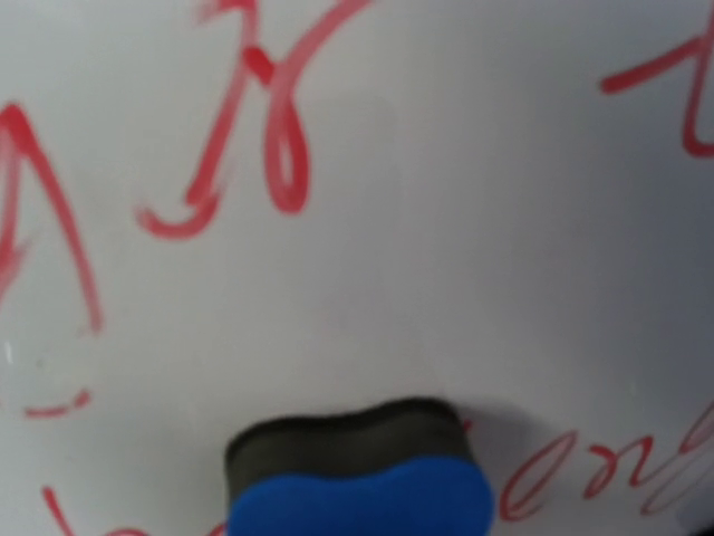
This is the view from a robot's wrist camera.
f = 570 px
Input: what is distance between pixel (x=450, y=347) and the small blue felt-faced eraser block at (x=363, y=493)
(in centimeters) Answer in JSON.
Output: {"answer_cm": 2.6}
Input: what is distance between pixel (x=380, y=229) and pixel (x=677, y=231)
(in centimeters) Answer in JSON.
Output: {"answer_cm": 5.2}
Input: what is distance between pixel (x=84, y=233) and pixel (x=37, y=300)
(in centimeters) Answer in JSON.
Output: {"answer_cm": 1.2}
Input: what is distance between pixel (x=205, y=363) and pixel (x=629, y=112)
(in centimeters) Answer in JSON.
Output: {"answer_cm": 7.1}
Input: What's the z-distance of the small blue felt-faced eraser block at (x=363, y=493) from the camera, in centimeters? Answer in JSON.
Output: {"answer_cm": 7.5}
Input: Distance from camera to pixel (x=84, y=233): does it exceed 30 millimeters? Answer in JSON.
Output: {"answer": true}
